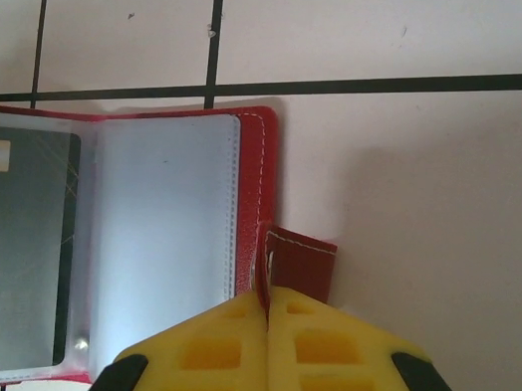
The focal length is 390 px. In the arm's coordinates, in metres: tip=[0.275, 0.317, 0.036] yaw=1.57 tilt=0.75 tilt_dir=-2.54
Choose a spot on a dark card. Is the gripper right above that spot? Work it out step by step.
Dark card: pixel (3, 254)
Spot straight below the gripper: (306, 295)
Gap right in the picture ≈ -0.098 m
Gap up in the picture ≈ 0.012 m
Picture right, in the arm's axes = (cos(yaw), sin(yaw)) = (cos(1.57), sin(1.57)) = (0.001, 1.000)
Picture up, in the arm's axes = (-sin(yaw), cos(yaw)) = (-1.000, 0.001)
Move = gap right × picture right + gap up × picture up = -0.098 × (0.001, 1.000) + 0.012 × (-1.000, 0.001) = (-0.012, -0.098) m
Goal = tip + move = (0.275, 0.317) + (-0.012, -0.098) = (0.263, 0.219) m
Distance to move = √((-0.012)² + (-0.098)²) = 0.099 m
Lined up (within 0.02 m)? 0.099 ≥ 0.02, so no
